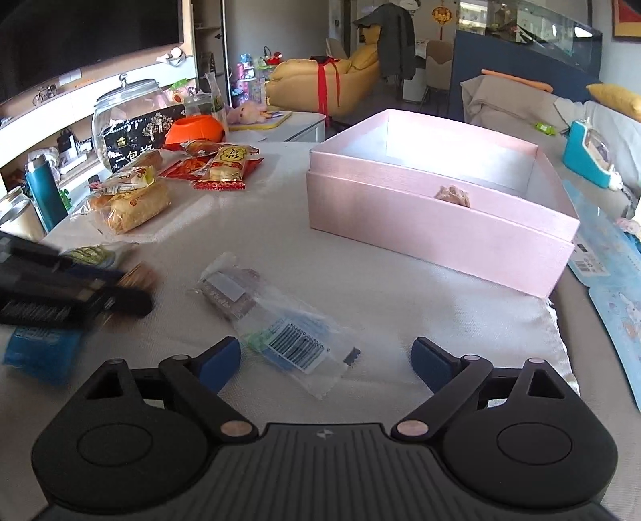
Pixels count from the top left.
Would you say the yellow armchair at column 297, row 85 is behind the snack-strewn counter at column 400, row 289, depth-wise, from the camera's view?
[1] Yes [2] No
1
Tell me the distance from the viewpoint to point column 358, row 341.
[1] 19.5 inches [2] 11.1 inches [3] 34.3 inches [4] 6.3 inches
4
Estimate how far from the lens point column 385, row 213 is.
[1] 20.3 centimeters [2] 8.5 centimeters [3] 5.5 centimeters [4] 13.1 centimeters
1
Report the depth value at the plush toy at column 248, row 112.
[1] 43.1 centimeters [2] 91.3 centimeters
2
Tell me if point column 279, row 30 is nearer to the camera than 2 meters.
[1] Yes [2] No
2
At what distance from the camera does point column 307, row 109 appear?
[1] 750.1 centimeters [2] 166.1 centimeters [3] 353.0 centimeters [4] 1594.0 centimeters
2
